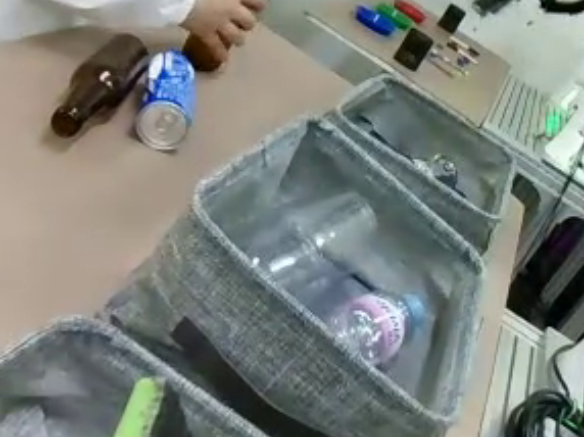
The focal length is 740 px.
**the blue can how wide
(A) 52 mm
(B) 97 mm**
A

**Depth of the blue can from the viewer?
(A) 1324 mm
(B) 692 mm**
B

